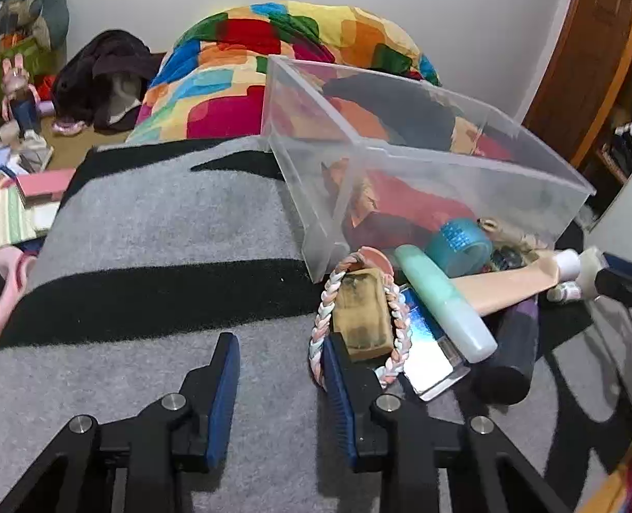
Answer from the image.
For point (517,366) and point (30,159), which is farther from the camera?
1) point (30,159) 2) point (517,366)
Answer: 1
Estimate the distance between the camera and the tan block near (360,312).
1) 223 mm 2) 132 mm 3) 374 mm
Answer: 2
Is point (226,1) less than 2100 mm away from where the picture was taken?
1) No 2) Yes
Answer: 2
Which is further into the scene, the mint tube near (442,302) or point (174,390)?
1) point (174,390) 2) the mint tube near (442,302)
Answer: 2
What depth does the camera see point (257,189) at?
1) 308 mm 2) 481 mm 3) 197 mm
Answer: 3
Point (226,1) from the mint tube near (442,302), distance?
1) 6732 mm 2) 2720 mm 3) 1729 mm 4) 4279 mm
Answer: 3
